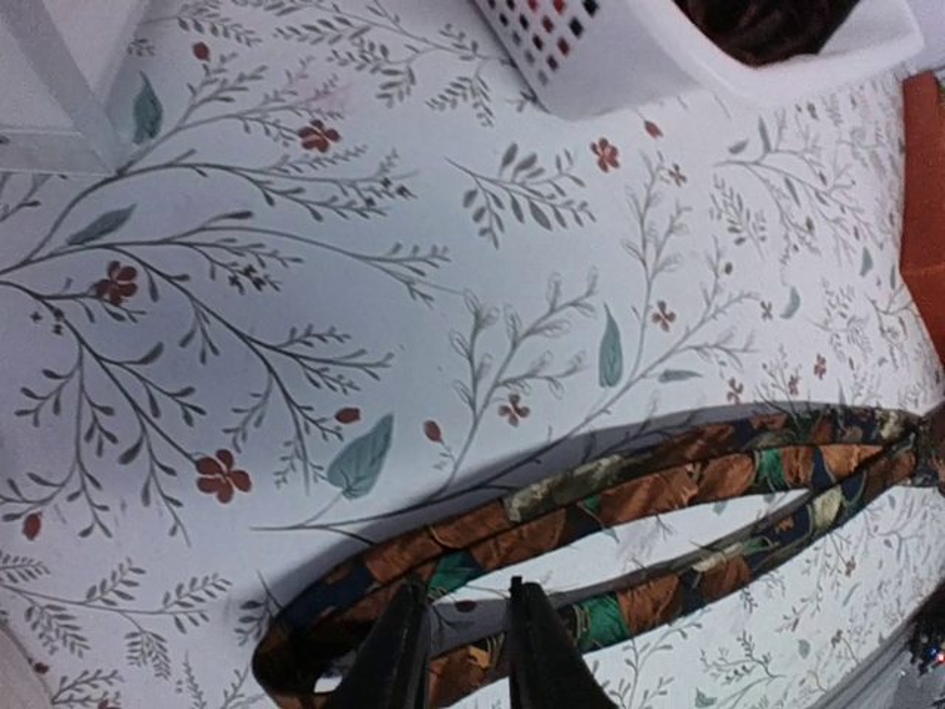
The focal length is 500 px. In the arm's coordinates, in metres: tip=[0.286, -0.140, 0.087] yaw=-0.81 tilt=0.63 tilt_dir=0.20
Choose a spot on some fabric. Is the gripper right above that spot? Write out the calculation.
Fabric: pixel (845, 457)
Spot straight below the gripper: (386, 510)
Error right in the image: about 0.297 m
Error up in the image: about -0.008 m, after correcting for the viewing angle (in raw pixels, the point is above the landing spot)
Image right, in the arm's axes = (cos(yaw), sin(yaw)) = (cos(-0.81), sin(-0.81)) = (0.689, -0.724)
Image up, in the arm's axes = (-sin(yaw), cos(yaw)) = (0.724, 0.689)
Move = error right * image right + error up * image up = 0.297 * (0.689, -0.724) + (-0.008) * (0.724, 0.689) = (0.199, -0.221) m
New position = tip + move = (0.286, -0.140) + (0.199, -0.221) = (0.485, -0.361) m
Distance to move = sqrt(0.199^2 + (-0.221)^2) = 0.297 m
Lined up (within 0.02 m)? 0.297 >= 0.02, so no
